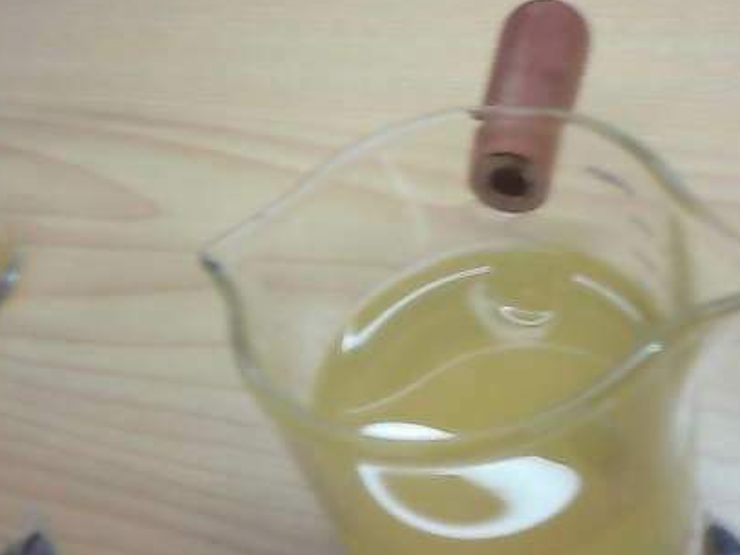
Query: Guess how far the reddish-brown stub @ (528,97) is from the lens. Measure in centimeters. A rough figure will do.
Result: 14 cm or so.
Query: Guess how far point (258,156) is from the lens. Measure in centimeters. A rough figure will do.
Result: 23 cm or so.
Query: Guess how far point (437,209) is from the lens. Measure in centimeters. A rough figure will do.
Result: 19 cm or so.
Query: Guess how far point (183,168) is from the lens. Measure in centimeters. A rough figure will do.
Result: 23 cm or so.
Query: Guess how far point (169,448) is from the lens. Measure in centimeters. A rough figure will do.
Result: 17 cm or so.
